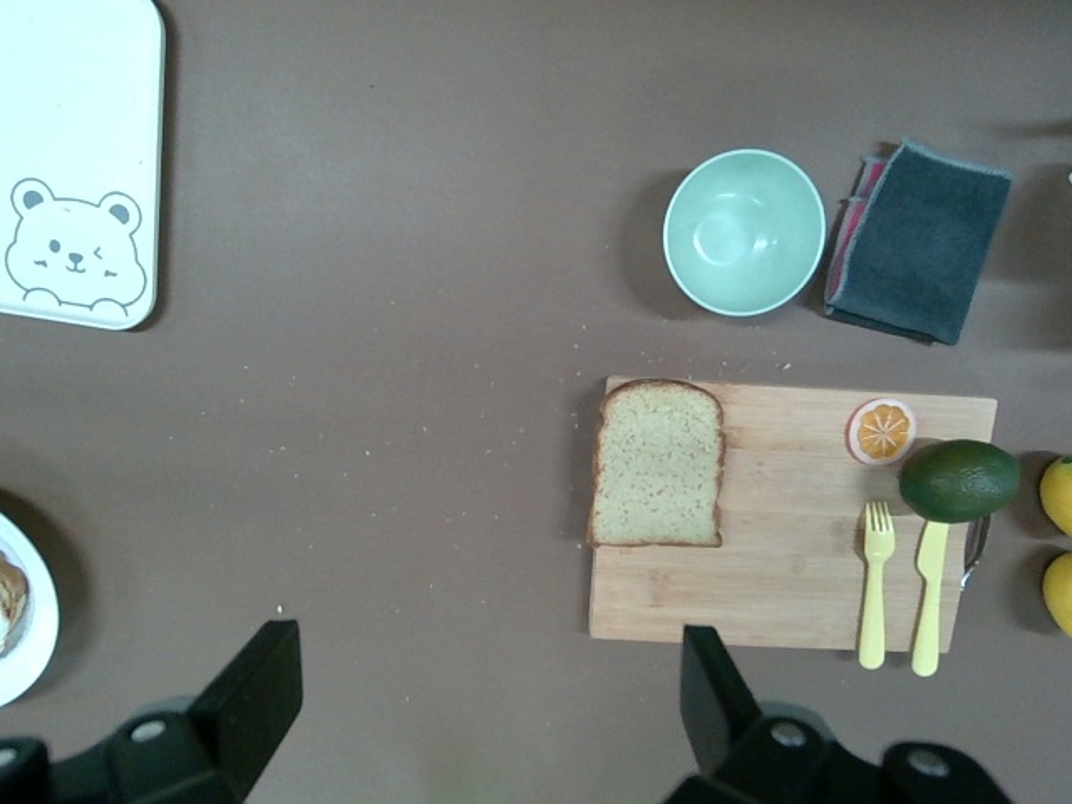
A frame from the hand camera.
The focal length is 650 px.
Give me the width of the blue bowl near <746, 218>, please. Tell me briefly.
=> The span of the blue bowl near <746, 218> from edge to edge is 12 centimeters.
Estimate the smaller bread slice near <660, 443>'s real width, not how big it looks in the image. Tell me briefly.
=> The physical width of the smaller bread slice near <660, 443> comes out to 11 centimeters.
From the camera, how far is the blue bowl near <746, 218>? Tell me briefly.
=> From the lens, the blue bowl near <746, 218> is about 51 centimeters away.
